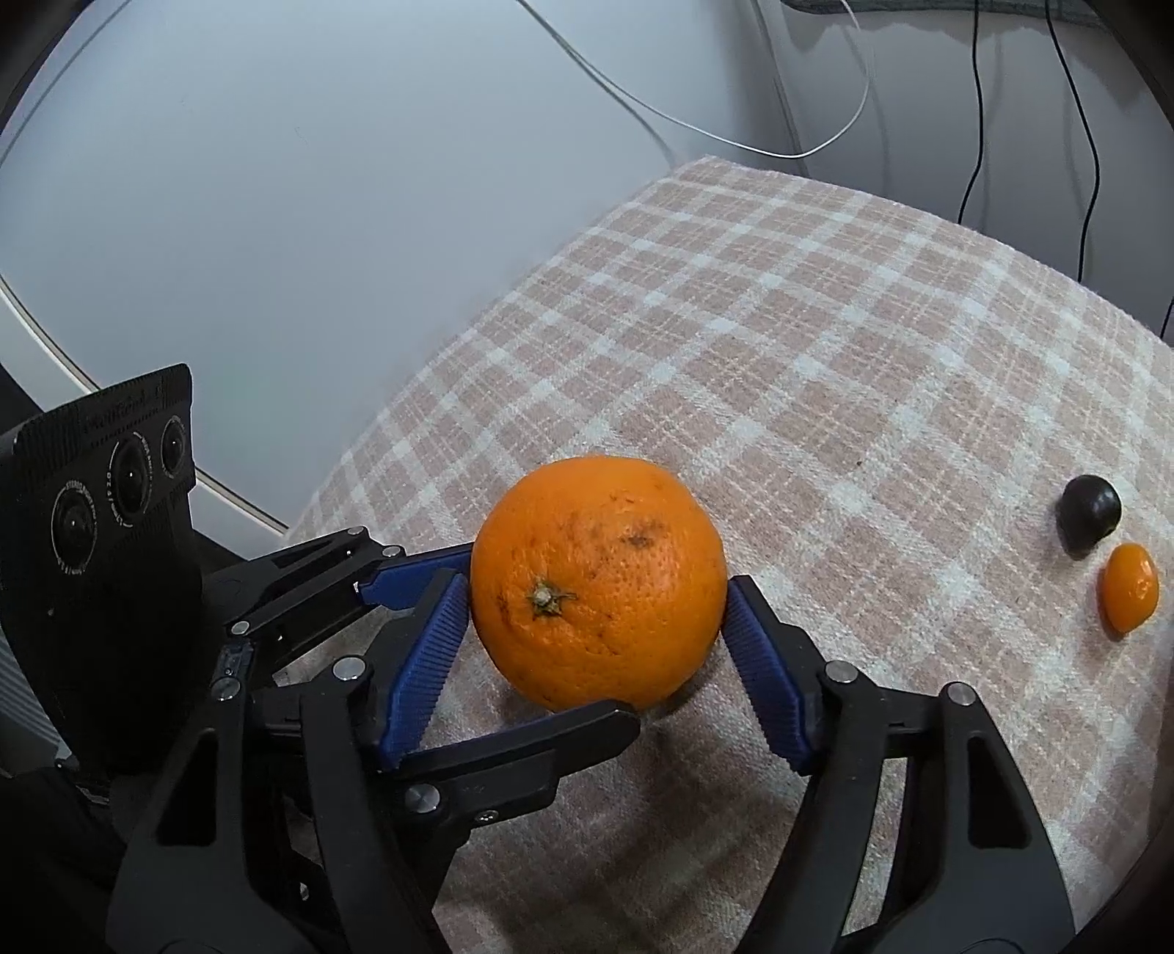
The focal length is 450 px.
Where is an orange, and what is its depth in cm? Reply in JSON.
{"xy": [596, 574], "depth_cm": 9.8}
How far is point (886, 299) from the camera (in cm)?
16.2
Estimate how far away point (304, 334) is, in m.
0.237
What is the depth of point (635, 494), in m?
0.109
